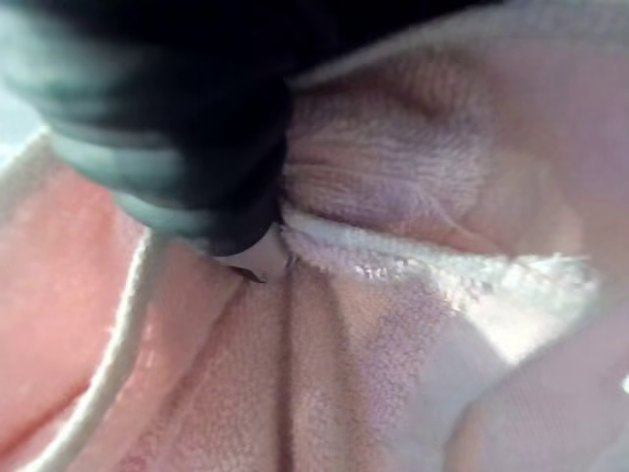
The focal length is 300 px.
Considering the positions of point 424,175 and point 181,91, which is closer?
point 181,91

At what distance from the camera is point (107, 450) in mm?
79

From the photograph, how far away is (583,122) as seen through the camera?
0.295 ft

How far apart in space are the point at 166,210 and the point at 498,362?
100mm

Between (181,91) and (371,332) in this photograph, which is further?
(371,332)

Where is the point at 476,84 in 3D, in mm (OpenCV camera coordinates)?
(48, -46, 84)

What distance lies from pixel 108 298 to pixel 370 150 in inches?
3.45

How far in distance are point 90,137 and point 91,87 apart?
10 millimetres

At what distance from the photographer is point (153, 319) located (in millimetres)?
78

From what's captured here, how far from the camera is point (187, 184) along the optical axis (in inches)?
2.10

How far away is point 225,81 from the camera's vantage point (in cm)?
4.6

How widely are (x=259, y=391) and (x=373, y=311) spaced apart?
0.136ft

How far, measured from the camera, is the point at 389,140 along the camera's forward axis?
8.0 centimetres

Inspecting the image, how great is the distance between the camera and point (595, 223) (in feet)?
0.30

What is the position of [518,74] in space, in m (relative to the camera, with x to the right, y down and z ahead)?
(0.061, -0.050, 0.086)

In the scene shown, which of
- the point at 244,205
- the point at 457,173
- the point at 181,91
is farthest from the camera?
the point at 457,173

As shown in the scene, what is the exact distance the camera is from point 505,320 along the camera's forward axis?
89 mm
